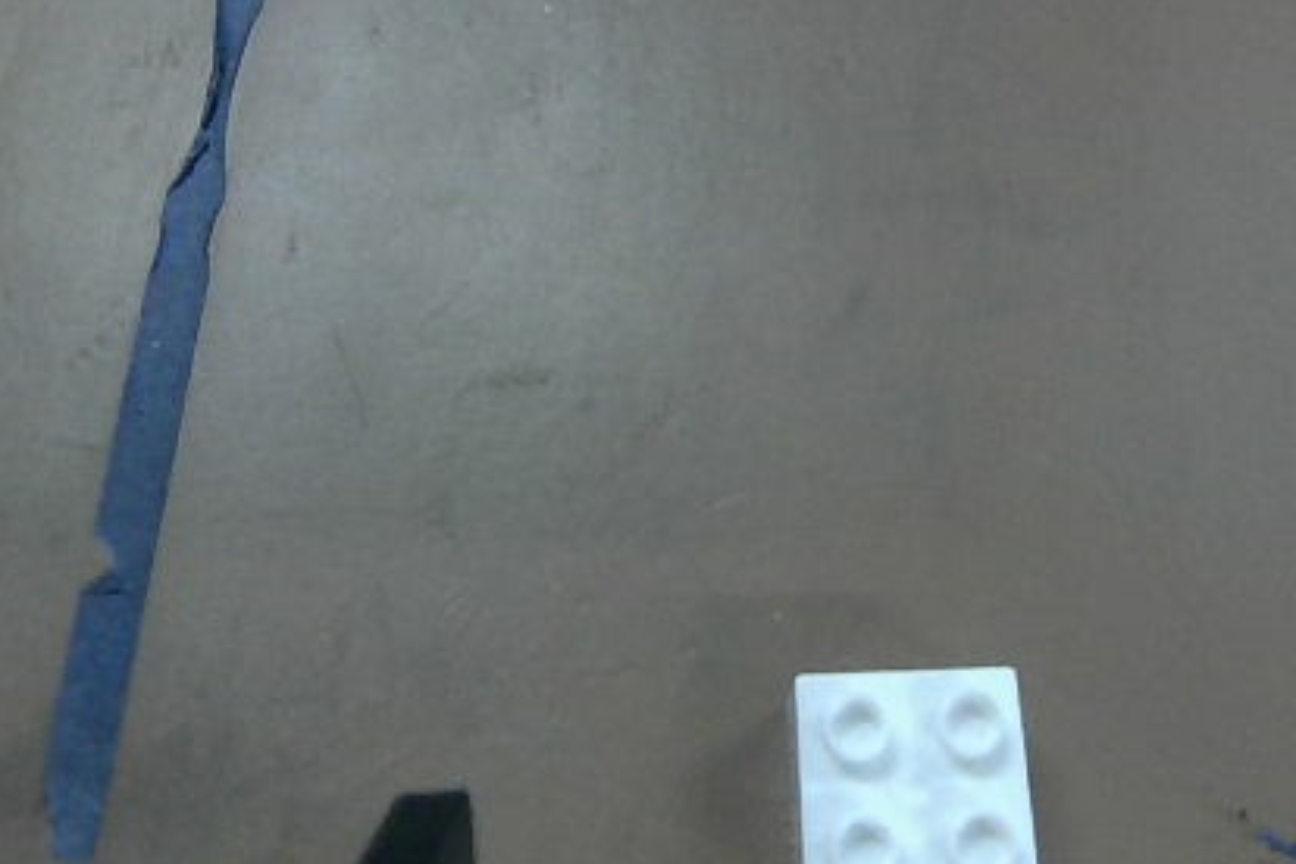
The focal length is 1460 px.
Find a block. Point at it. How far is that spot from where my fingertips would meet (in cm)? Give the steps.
Where the fingertips would meet: at (908, 821), depth ≈ 16.0 cm
Block: at (909, 759), depth ≈ 20.1 cm
Forward = object depth - fingertip depth = 20.1 - 16.0 = 4.1 cm
Right of the fingertips ≈ 0.3 cm
Down from the fingertips ≈ 0.6 cm
Straight-line distance = √(forward² + right² + down²) = √(4.1² + 0.3² + 0.6²) = 4.2 cm
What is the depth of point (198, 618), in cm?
22.5
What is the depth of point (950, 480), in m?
0.24
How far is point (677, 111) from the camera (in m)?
0.27
